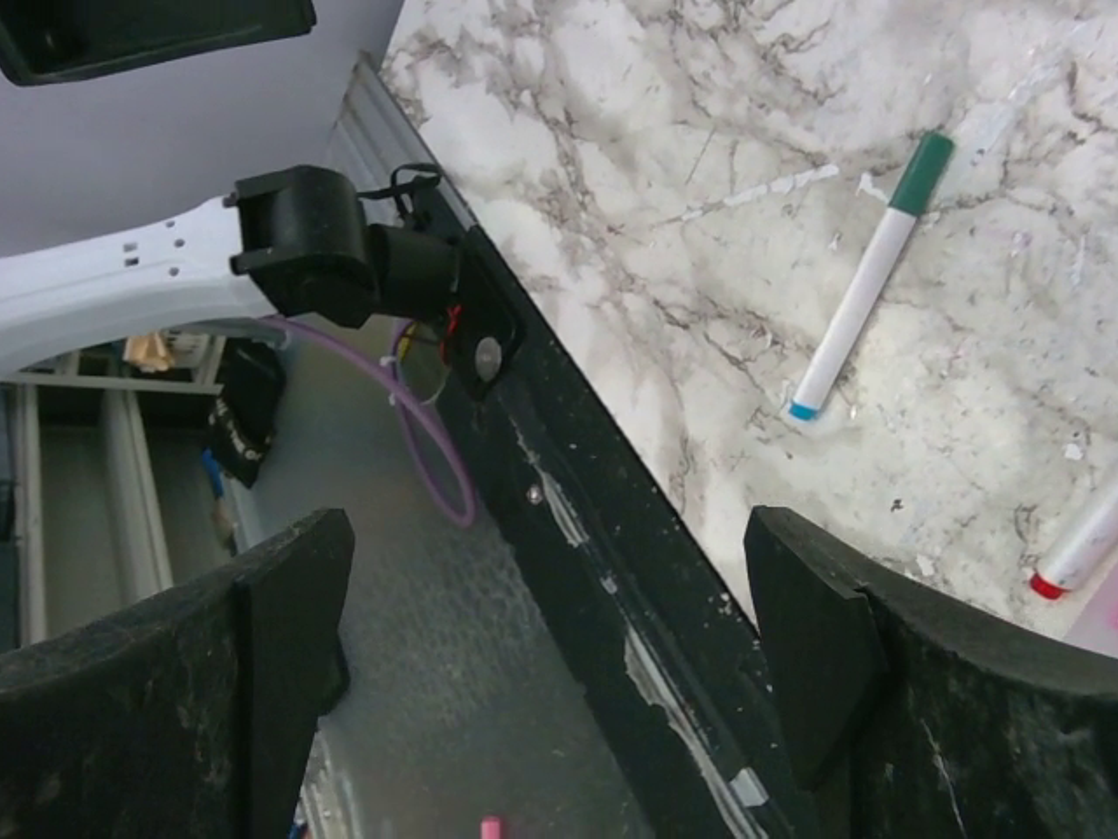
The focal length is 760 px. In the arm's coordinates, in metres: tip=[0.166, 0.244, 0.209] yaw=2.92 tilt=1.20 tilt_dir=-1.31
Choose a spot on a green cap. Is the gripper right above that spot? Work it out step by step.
Green cap: pixel (931, 156)
Where the gripper would land: (976, 504)
Offset right in the picture ~ -0.004 m
Offset up in the picture ~ 0.131 m
Picture right, in the arm's axes = (cos(yaw), sin(yaw)) = (cos(2.92), sin(2.92)) = (-0.976, 0.220)
Picture up, in the arm's axes = (-sin(yaw), cos(yaw)) = (-0.220, -0.976)
Move = offset right * picture right + offset up * picture up = -0.004 * (-0.976, 0.220) + 0.131 * (-0.220, -0.976) = (-0.025, -0.129) m
Goal = tip + move = (0.166, 0.244) + (-0.025, -0.129) = (0.141, 0.115) m
Length of the move = sqrt((-0.025)**2 + (-0.129)**2) = 0.131 m
Lined up (within 0.02 m)? 0.131 >= 0.02, so no
